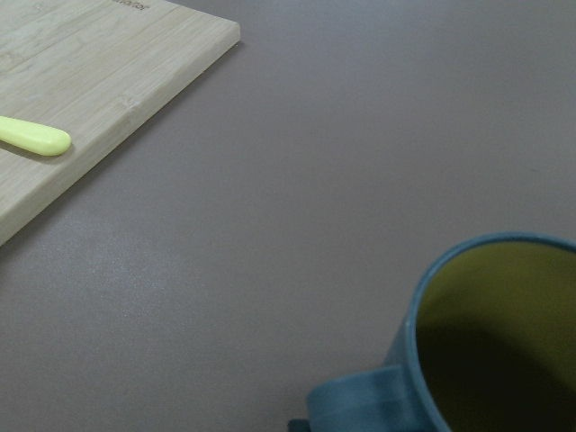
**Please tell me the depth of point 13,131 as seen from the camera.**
26 cm.

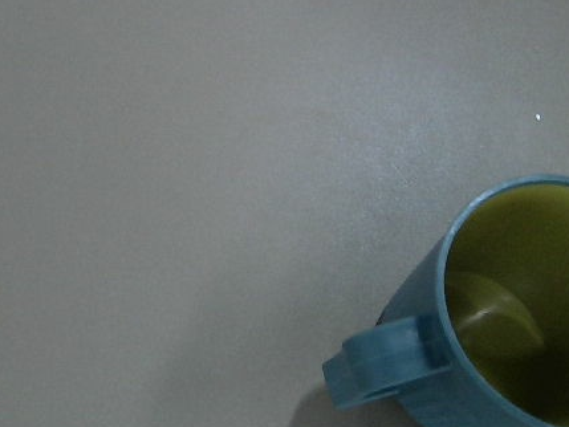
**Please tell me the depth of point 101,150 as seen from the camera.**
30 cm.

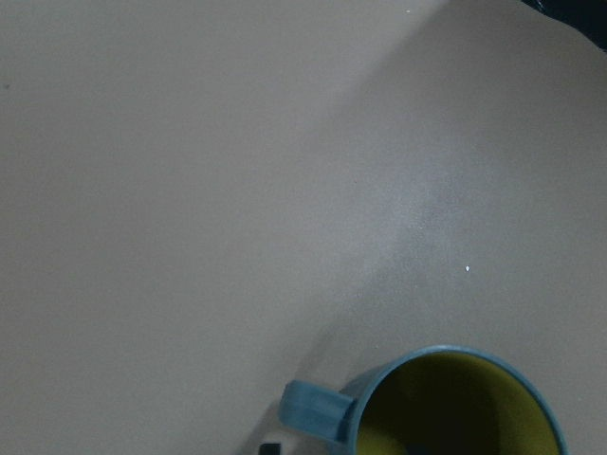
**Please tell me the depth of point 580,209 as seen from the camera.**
31 cm.

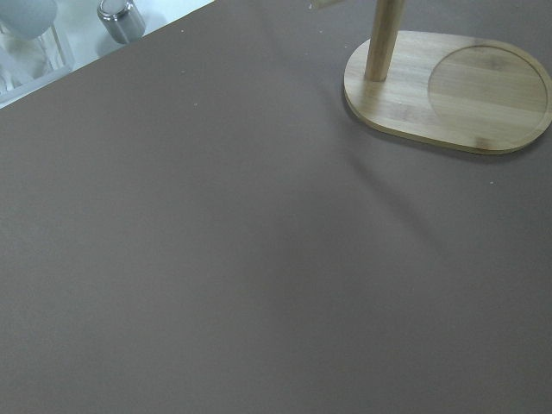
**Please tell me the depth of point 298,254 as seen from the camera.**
39 cm.

